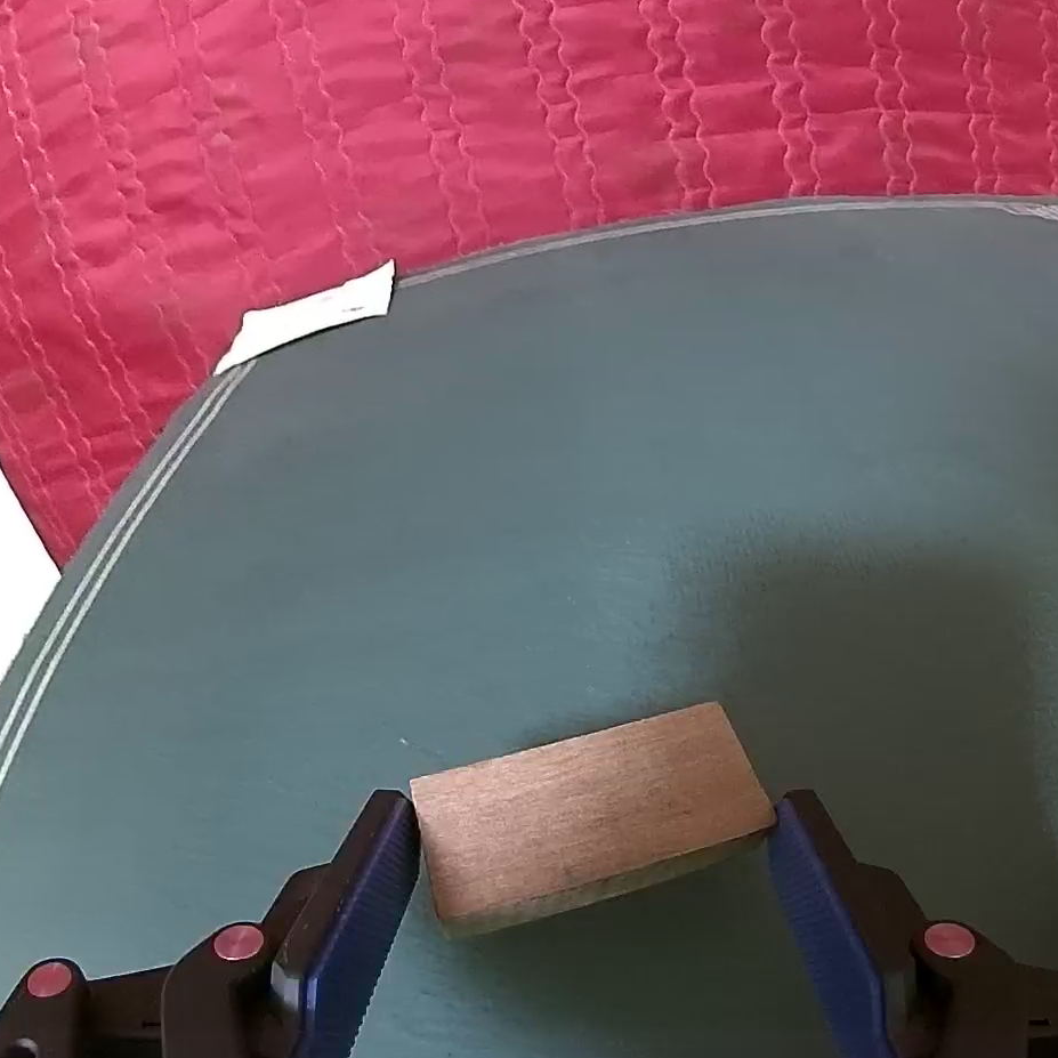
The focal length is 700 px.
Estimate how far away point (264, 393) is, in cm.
40.1
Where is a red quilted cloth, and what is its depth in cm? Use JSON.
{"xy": [167, 127], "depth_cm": 42.8}
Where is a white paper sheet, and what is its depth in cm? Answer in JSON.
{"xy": [363, 297], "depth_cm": 48.8}
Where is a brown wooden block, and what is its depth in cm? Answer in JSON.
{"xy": [552, 826], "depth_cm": 11.4}
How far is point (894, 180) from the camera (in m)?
0.519
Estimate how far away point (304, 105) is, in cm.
44.3
